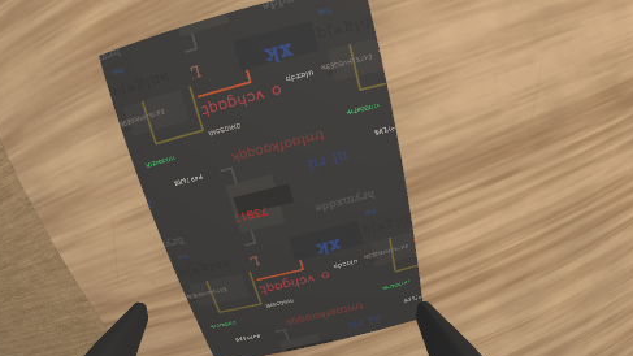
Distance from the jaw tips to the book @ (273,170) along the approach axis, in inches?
around 2.8 inches
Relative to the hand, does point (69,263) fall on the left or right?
left
